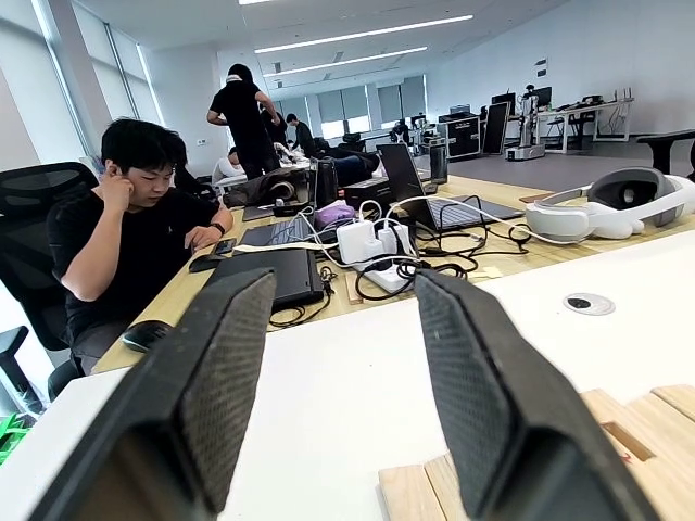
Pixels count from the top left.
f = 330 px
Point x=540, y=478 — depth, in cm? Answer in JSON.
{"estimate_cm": 5.1}
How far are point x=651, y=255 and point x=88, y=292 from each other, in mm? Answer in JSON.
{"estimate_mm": 1179}
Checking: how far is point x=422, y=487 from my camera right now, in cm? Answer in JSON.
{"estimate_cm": 23.8}
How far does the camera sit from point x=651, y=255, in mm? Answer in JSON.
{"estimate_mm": 545}
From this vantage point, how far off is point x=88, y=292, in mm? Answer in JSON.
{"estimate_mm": 820}
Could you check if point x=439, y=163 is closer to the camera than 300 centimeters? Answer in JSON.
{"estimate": true}
